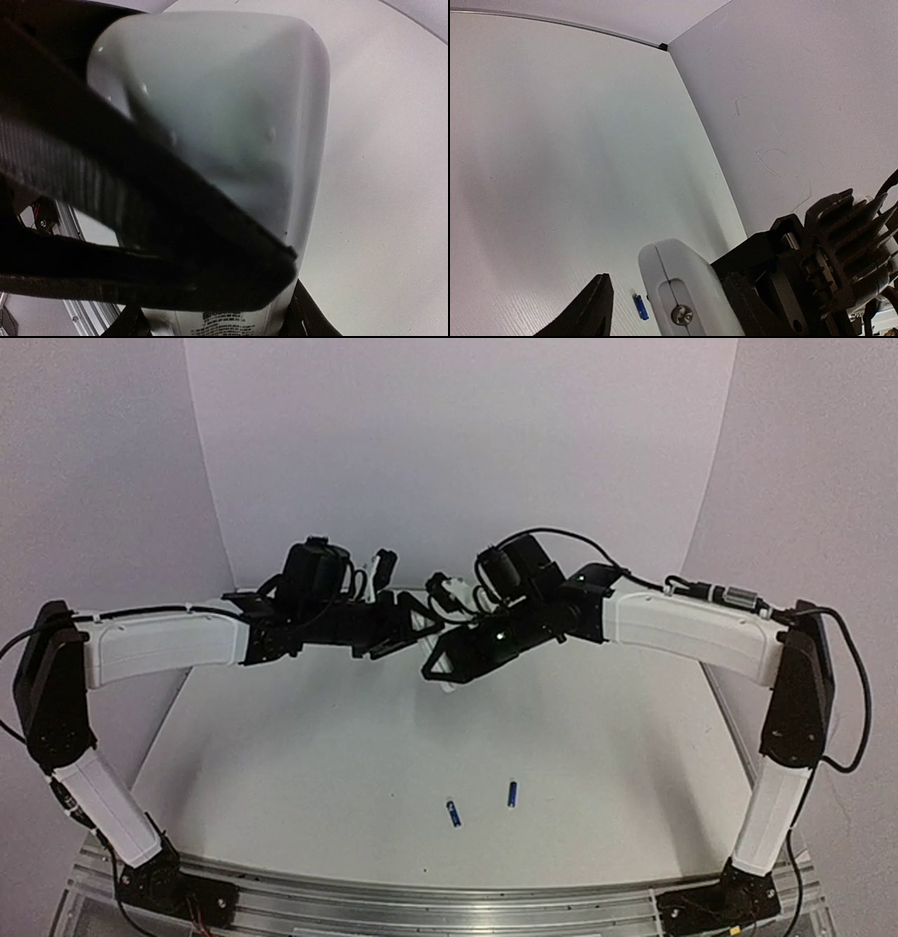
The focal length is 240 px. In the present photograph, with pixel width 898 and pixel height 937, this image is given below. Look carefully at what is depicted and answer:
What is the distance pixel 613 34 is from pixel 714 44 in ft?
0.984

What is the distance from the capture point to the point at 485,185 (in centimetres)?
23.0

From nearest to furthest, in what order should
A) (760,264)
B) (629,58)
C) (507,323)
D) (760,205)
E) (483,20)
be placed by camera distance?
(760,264) → (507,323) → (483,20) → (629,58) → (760,205)

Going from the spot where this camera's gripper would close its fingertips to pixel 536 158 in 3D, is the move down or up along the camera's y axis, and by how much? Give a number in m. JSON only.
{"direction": "up", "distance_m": 0.061}

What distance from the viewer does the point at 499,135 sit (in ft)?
0.859

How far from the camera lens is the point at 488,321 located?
0.561 feet

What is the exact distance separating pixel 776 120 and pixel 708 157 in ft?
0.720

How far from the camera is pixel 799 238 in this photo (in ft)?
0.404

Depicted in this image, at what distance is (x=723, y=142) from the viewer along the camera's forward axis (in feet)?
2.298

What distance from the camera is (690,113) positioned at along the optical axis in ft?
2.196

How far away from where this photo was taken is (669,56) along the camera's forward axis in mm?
714

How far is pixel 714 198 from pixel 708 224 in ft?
0.279

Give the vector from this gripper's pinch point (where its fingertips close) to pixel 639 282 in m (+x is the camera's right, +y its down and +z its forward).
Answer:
(-0.044, 0.134, 0.253)

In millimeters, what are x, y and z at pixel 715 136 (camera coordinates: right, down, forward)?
(146, -85, 706)

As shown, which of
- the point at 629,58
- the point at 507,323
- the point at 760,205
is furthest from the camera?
the point at 760,205

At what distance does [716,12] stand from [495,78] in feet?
2.076

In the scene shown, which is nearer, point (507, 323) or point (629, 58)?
point (507, 323)

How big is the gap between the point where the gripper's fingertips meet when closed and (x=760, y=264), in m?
0.060

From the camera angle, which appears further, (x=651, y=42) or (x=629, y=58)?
(x=651, y=42)

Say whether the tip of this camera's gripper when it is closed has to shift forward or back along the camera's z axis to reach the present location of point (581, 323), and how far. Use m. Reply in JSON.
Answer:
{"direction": "back", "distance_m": 0.035}

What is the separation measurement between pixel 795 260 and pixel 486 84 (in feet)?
1.324

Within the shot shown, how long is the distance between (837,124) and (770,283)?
576mm

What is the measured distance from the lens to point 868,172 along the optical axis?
0.475m

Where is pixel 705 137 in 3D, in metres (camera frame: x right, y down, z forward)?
(0.109, -0.078, 0.681)

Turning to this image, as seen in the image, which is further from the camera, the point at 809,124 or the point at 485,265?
the point at 809,124

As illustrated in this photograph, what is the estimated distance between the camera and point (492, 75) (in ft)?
0.894

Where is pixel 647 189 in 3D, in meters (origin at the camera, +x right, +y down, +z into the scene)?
(-0.036, 0.046, 0.437)
